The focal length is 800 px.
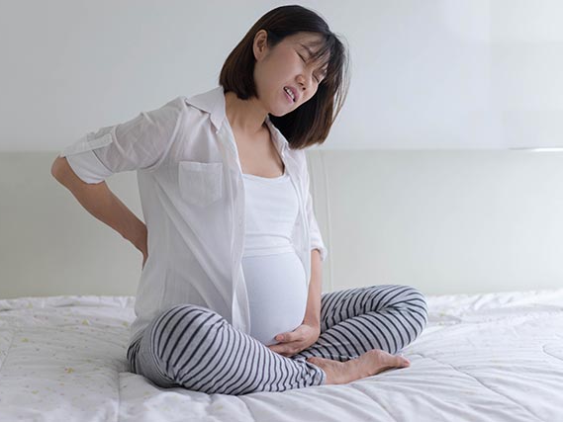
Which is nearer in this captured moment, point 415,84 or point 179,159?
point 179,159

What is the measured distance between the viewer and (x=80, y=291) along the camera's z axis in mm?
1861

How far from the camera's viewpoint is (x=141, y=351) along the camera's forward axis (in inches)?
45.8

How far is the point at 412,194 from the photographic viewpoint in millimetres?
2033

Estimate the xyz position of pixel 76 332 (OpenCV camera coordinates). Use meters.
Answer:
(-0.38, 0.23, 1.50)

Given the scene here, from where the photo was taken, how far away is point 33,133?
1.97m

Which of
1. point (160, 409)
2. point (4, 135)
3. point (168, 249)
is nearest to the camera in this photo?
point (160, 409)

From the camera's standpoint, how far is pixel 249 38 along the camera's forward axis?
1.39m

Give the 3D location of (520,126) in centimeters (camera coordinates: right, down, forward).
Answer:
(68, -24, 225)

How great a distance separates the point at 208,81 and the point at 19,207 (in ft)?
1.86

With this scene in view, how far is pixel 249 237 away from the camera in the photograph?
1.33 m

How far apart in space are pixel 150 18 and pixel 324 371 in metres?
1.15

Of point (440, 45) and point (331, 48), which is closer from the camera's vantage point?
point (331, 48)

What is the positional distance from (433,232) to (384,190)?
6.6 inches

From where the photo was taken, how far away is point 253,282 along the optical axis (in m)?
1.30

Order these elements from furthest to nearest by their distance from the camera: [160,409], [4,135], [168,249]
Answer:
[4,135]
[168,249]
[160,409]

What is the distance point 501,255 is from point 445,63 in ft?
1.83

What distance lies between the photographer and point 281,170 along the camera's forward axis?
4.84ft

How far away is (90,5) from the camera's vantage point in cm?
199

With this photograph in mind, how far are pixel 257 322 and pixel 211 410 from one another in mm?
299

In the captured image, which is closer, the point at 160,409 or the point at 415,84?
the point at 160,409

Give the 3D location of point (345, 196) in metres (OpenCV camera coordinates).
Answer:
(0.16, -0.04, 2.00)

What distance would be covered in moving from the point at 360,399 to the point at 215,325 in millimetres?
223
